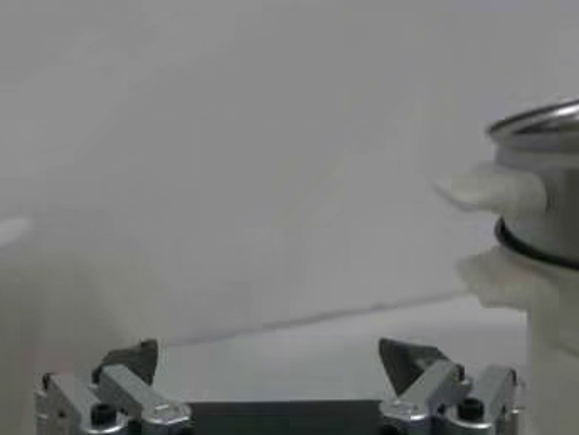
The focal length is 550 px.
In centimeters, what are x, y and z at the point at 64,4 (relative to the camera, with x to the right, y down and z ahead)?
(-27.2, -25.8, 64.5)

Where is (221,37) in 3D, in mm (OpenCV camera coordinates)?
(-82, -212, 650)

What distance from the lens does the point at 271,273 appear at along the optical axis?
0.705 metres

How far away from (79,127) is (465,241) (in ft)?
1.629

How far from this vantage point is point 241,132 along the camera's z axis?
67.1cm

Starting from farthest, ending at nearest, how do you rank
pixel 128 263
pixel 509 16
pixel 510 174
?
pixel 128 263
pixel 509 16
pixel 510 174

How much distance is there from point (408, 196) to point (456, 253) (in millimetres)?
93

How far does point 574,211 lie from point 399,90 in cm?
38.2

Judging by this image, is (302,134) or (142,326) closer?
(302,134)

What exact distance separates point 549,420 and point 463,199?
167 mm

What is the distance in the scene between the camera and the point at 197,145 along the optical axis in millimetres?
675

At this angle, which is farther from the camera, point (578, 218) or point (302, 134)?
point (302, 134)

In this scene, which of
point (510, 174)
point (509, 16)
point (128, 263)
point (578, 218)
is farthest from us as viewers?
point (128, 263)

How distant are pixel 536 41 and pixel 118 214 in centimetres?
53.4

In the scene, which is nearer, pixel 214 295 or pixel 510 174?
pixel 510 174

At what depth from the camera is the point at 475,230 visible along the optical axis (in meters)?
0.689

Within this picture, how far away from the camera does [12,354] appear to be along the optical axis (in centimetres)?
73.4

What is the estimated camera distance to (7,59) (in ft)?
2.161

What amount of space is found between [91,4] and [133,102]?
125 millimetres

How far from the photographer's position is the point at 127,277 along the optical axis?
709 millimetres

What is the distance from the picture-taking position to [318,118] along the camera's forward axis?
2.186 feet

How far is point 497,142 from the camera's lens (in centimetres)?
36.5

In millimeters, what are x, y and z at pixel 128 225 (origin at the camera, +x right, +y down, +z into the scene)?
(-207, 9, 696)
